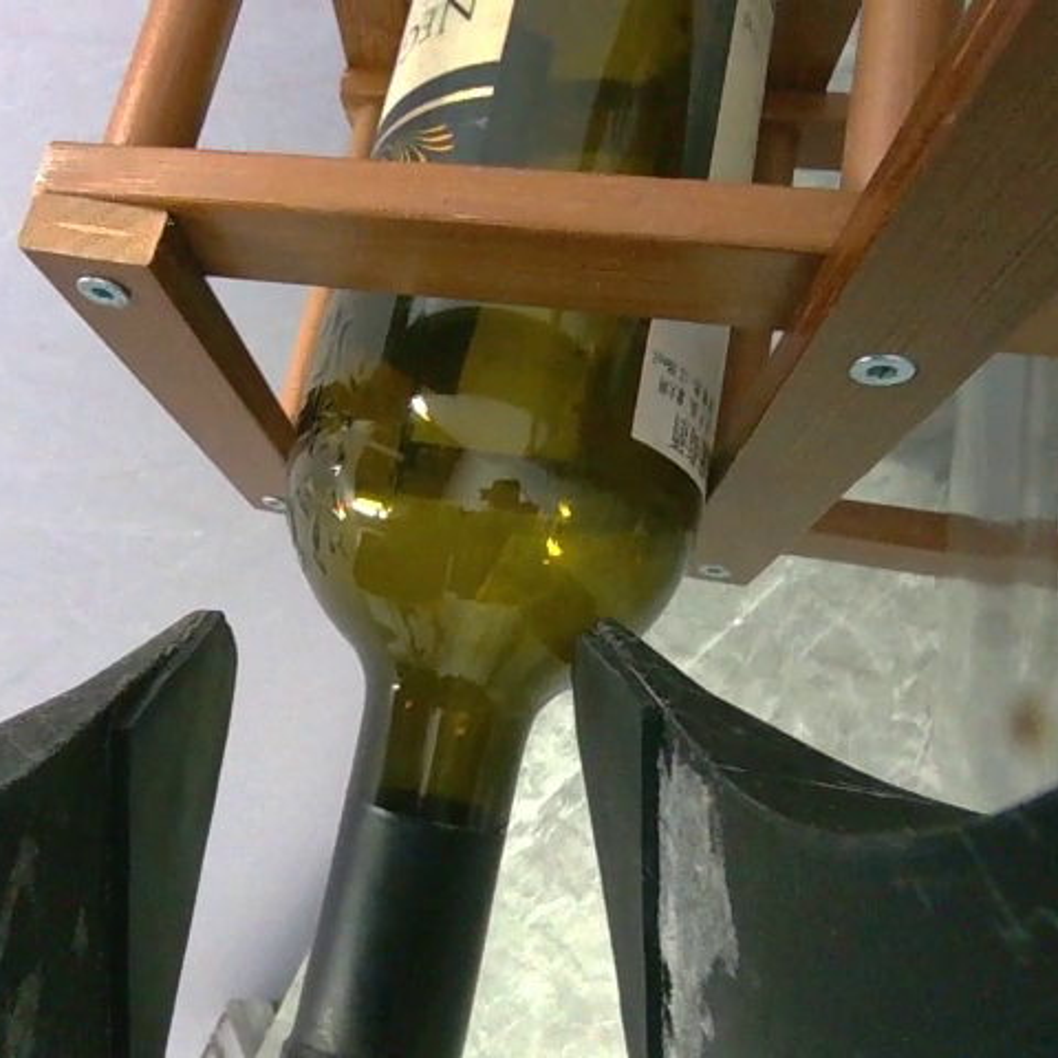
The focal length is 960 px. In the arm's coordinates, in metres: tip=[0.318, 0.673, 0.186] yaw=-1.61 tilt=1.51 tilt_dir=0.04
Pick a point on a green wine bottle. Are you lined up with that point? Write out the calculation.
Green wine bottle: at (490, 508)
Spot straight below the gripper: (446, 660)
Gap right in the image ≈ 0.018 m
Gap up in the image ≈ 0.017 m
Image right, in the arm's axes = (cos(yaw), sin(yaw)) = (cos(-1.61), sin(-1.61)) = (-0.039, -0.999)
Image up, in the arm's axes = (-sin(yaw), cos(yaw)) = (0.999, -0.039)
Move = gap right · image right + gap up · image up = 0.018 · (-0.039, -0.999) + 0.017 · (0.999, -0.039) = (0.016, -0.019) m
New position = tip + move = (0.318, 0.673) + (0.016, -0.019) = (0.334, 0.654) m
Length of the move = √(0.016² + (-0.019)²) = 0.025 m
Lined up (within 0.02 m)? 0.025 ≥ 0.02, so no
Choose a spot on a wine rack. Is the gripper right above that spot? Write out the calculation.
Wine rack: at (437, 228)
Spot straight below the gripper: (446, 660)
Gap right in the image ≈ 0.046 m
Gap up in the image ≈ 0.031 m
Image right, in the arm's axes = (cos(yaw), sin(yaw)) = (cos(-1.61), sin(-1.61)) = (-0.039, -0.999)
Image up, in the arm's axes = (-sin(yaw), cos(yaw)) = (0.999, -0.039)
Move = gap right · image right + gap up · image up = 0.046 · (-0.039, -0.999) + 0.031 · (0.999, -0.039) = (0.029, -0.047) m
New position = tip + move = (0.318, 0.673) + (0.029, -0.047) = (0.347, 0.626) m
Length of the move = √(0.029² + (-0.047)²) = 0.055 m
Lined up (within 0.02 m)? 0.055 ≥ 0.02, so no
